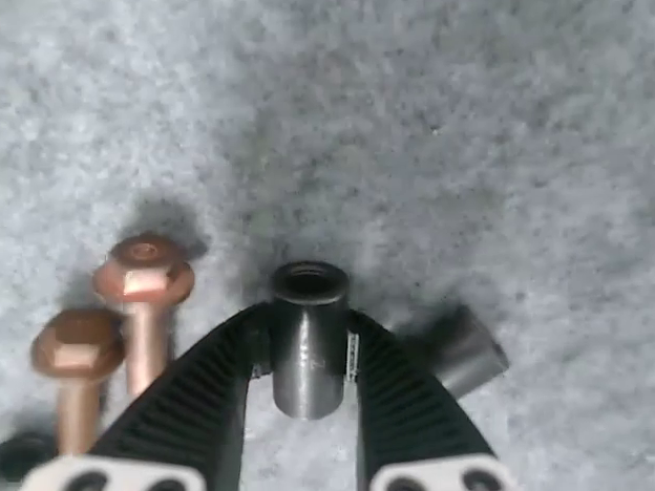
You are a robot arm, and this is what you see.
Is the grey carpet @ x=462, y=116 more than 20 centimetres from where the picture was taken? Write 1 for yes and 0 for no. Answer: 0
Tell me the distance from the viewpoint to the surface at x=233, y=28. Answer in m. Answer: 0.091 metres.
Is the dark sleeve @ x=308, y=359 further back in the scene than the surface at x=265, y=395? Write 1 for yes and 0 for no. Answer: 0
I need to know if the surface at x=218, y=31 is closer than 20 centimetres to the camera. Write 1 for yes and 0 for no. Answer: 1
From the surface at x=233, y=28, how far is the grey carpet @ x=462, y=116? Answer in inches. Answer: 1.9 inches.
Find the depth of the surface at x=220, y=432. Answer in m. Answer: 0.086 metres.
